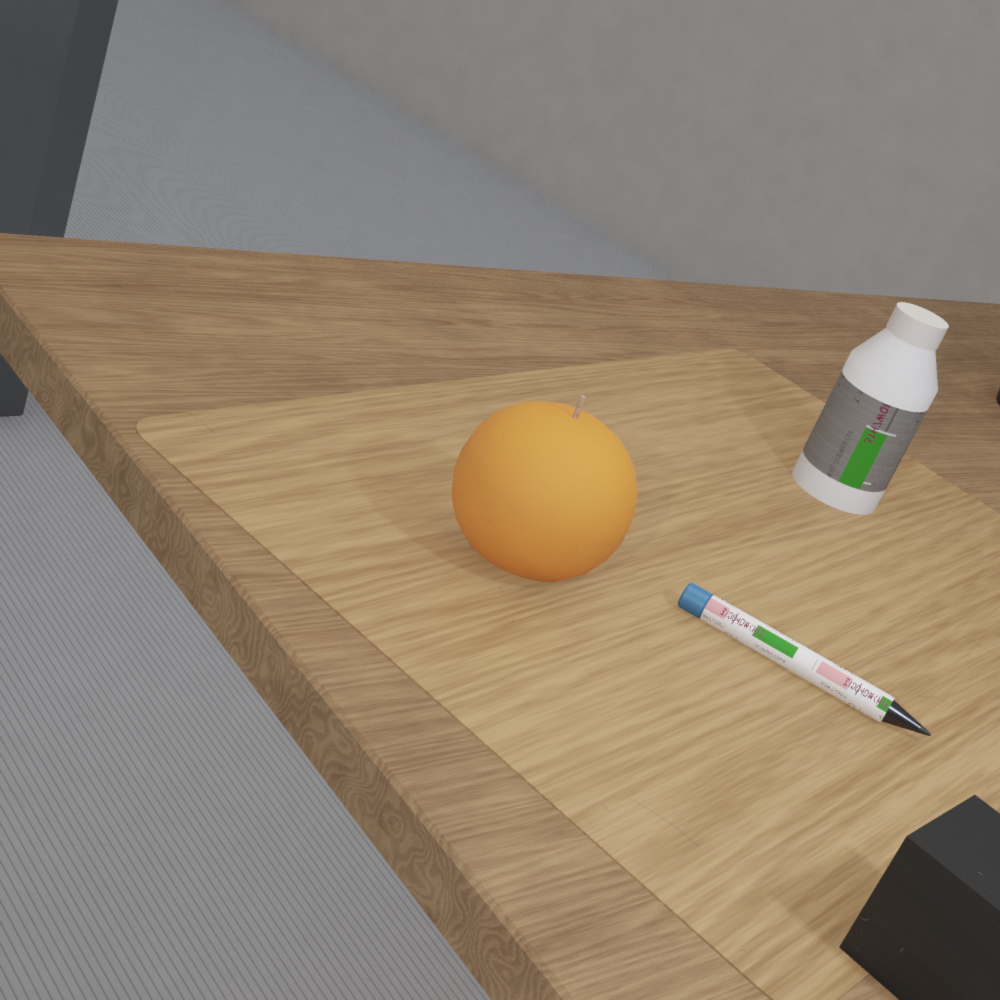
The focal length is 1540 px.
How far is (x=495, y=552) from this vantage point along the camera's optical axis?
642 mm

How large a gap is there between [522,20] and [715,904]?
11.454ft

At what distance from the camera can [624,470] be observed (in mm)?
644

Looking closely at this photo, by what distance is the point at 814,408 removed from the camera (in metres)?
0.992

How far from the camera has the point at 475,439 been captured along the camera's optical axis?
0.647m

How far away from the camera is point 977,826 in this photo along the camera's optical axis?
52.1 centimetres

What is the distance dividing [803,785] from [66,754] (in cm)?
105.6

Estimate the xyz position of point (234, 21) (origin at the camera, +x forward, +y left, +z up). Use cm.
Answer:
(425.4, 73.3, 132.2)

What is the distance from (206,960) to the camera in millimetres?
1337

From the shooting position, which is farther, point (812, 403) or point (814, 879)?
point (812, 403)

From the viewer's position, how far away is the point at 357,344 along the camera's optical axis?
0.828m

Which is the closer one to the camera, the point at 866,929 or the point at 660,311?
the point at 866,929

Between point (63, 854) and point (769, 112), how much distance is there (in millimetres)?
2501

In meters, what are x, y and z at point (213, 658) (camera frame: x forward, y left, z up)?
(1.713, 0.319, -0.176)

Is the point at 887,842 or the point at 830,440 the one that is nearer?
the point at 887,842

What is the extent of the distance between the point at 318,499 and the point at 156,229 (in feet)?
7.220

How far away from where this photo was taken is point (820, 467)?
85.7 centimetres
